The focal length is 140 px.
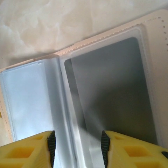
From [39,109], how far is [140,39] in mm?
90

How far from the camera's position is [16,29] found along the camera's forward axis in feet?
0.47

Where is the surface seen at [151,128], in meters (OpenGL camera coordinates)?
(0.040, -0.026, -0.082)

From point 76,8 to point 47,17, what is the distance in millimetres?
30

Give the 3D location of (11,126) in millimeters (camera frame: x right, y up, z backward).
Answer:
(-72, -42, -132)

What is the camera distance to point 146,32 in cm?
8.1

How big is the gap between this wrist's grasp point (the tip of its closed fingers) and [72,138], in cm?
1.9

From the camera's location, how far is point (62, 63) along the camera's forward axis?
0.11 meters

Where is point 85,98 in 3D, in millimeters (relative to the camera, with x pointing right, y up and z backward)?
(1, -11, -101)

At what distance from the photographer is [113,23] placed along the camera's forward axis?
90 millimetres

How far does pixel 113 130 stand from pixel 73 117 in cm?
3.2

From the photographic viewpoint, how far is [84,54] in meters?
0.10

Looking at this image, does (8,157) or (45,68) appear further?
(45,68)

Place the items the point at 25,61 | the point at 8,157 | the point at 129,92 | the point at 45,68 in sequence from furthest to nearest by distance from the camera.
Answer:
the point at 25,61, the point at 45,68, the point at 129,92, the point at 8,157

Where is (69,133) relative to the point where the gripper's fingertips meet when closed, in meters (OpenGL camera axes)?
(-0.008, -0.003, -0.017)

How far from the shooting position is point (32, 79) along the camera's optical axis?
11.2cm

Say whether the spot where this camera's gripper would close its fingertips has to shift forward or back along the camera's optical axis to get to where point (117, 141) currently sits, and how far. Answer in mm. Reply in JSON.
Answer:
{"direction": "back", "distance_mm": 18}

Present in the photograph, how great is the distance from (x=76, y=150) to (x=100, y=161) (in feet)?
0.07

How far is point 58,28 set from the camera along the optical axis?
11.4 cm

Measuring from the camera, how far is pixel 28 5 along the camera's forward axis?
0.13 metres

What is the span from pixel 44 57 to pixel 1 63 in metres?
0.08

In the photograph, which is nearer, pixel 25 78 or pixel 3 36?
pixel 25 78

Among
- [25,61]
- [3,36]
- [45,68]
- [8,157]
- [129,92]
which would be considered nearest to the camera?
[8,157]

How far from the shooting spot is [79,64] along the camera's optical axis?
10.2 centimetres

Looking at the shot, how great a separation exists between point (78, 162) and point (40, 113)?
1.96 inches

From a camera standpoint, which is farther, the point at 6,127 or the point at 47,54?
the point at 6,127

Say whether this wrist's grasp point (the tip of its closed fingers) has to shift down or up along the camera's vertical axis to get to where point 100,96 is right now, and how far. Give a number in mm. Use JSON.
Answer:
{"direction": "up", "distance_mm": 28}
